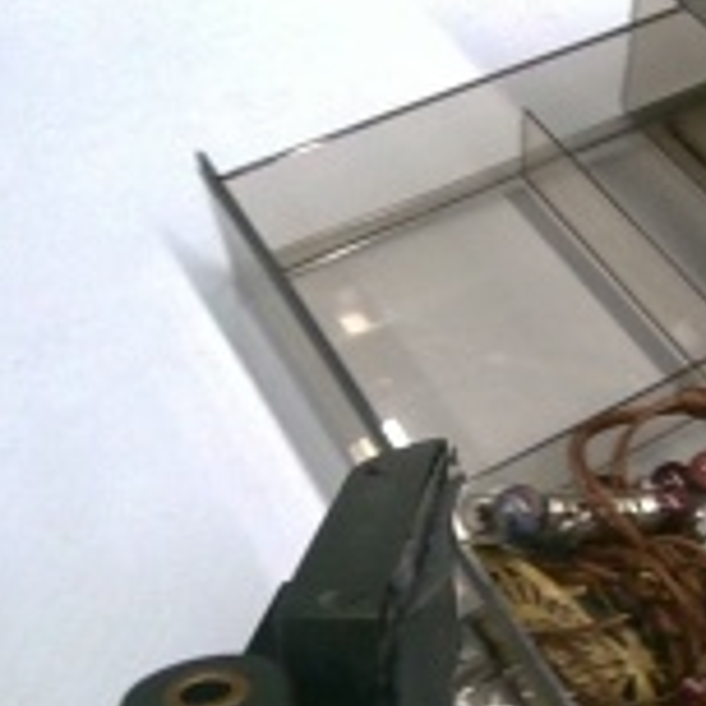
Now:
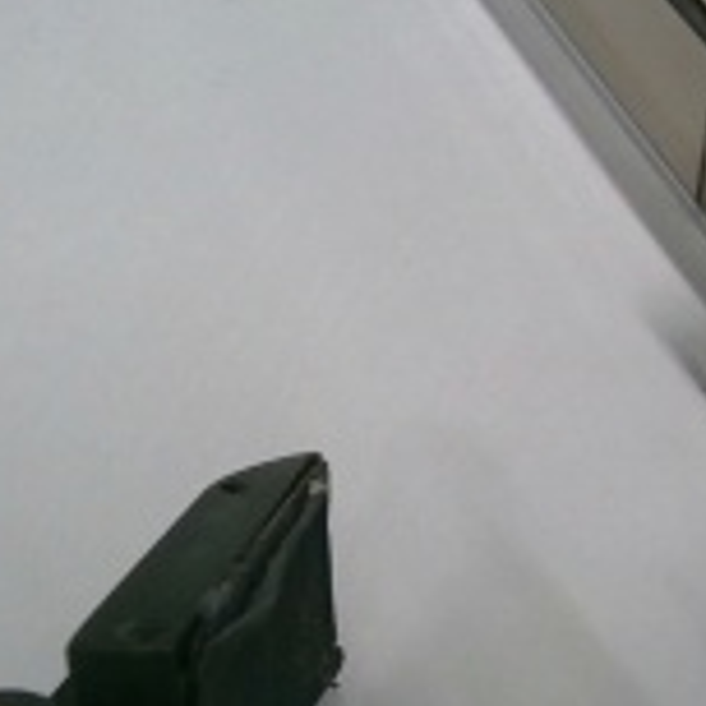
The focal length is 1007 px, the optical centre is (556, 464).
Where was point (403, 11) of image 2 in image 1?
[177, 372]
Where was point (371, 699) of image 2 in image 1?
out of view
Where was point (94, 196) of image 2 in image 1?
out of view
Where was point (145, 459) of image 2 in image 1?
out of view
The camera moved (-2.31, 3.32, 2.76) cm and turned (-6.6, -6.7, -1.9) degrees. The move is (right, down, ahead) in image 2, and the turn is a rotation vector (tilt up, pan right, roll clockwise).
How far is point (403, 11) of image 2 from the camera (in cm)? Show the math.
In image 1: (177, 372)
Lens distortion: small
Without the rotation = (177, 372) rotated by (6.6, 6.7, 1.9) degrees = (306, 248)
Shift in y = 248 - 11 = 237 px
Pixels from centre = 248 - 464 = -216 px
Depth = (focal length * move down - pixels from centre * move ahead) / shift = (1007 * 3.32 - (-216) * 2.76) / 237 = (3343.24 - (-596.16)) / 237 = 3939.4 / 237 = 16.6 cm
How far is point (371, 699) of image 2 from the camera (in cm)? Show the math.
In image 1: out of view, so can't triangulate
Estimated depth ~ 11.3 cm
